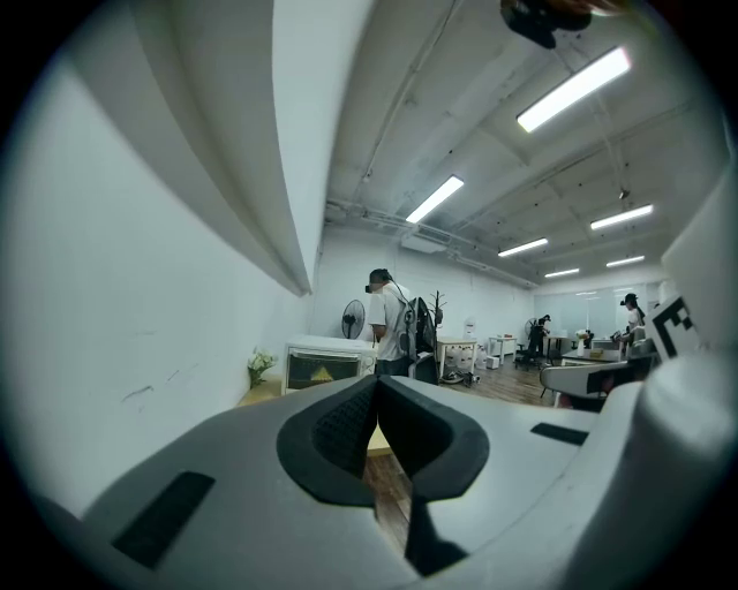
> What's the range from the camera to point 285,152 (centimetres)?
30.9 cm
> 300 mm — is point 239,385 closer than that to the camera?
no
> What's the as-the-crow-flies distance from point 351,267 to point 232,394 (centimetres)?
331.7 cm
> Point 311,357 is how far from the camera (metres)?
0.731 m
